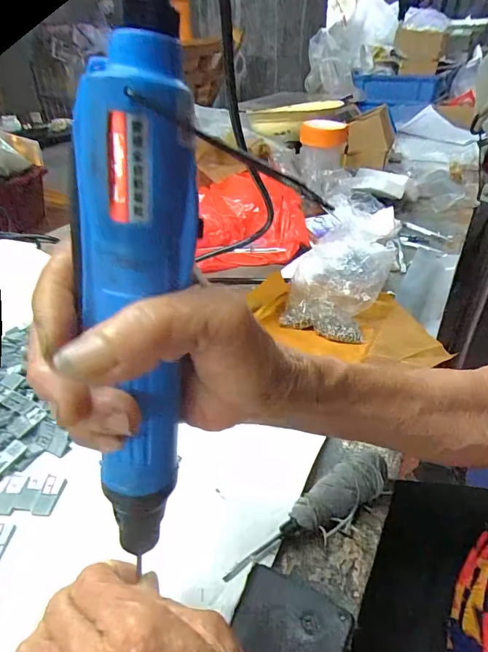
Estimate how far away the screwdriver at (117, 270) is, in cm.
15.1
